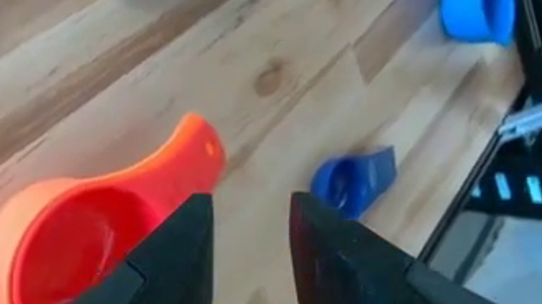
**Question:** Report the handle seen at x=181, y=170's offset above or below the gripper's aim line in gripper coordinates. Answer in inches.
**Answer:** 2.3 inches down.

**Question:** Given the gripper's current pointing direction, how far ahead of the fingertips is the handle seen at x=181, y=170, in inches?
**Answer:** About 6.0 inches.

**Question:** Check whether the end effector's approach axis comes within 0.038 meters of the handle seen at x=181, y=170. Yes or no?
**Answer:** No.

